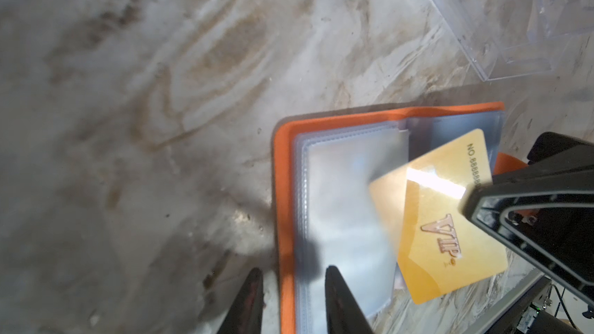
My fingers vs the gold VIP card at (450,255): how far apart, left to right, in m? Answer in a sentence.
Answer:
Measured sideways from the fingers, the position of the gold VIP card at (450,255) is 0.08 m to the right.
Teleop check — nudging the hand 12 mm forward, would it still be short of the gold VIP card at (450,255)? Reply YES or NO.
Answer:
YES
